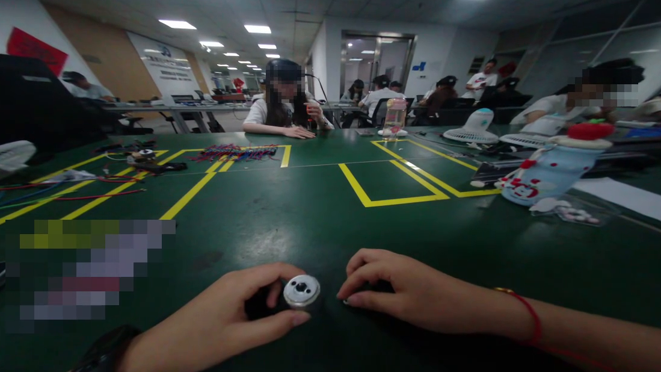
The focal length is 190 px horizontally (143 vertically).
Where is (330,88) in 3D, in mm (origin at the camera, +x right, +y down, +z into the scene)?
(5, -3325, 4749)

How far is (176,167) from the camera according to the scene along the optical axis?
0.56 m

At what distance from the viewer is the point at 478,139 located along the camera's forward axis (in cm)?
79.0

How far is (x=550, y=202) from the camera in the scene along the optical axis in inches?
12.71

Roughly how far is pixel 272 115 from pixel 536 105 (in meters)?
1.78

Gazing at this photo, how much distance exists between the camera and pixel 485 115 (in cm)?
76.0

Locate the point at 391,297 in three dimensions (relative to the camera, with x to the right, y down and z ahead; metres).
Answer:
(0.056, 0.136, 0.170)

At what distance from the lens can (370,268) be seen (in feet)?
0.64

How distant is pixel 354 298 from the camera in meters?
0.19

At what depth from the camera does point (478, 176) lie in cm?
45.1

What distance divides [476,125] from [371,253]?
94.6 centimetres

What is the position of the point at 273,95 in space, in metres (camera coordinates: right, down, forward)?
(-0.323, -0.689, 1.066)

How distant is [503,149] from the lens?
64.4 cm

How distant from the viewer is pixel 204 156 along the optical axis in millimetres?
653

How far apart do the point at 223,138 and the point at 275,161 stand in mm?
3179
